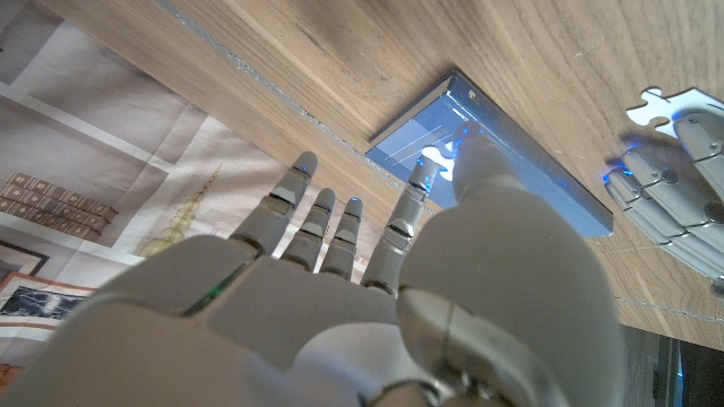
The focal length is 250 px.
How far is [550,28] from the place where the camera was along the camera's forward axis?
0.15 m

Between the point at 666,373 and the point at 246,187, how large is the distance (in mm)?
2381

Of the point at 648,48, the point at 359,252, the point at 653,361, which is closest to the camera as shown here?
the point at 648,48

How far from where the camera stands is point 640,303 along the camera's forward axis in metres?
0.45

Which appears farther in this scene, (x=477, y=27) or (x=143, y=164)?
(x=143, y=164)

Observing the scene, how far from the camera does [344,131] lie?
13.79 inches

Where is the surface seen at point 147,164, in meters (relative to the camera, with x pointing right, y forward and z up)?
(-0.401, 0.463, 0.081)

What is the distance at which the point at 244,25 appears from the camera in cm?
25.0

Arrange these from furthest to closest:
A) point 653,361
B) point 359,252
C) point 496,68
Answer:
point 653,361 → point 359,252 → point 496,68

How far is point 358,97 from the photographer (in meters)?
0.28

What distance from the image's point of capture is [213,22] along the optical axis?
26.5 cm

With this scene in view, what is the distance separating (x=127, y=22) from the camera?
0.33 metres

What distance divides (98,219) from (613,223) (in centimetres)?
73.7

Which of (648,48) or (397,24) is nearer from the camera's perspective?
(648,48)

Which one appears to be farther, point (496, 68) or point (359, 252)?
point (359, 252)

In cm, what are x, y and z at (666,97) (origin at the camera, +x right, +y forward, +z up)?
(18.6, 15.6, 6.5)

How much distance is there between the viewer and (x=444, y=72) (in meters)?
0.21

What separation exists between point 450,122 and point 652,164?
0.452ft

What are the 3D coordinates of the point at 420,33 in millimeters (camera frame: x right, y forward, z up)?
(40, 185, 121)

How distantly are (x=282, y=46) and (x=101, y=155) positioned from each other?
414mm

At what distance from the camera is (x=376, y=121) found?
29.9 cm

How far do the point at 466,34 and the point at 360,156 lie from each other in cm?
24.1

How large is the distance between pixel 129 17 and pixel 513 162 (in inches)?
18.84
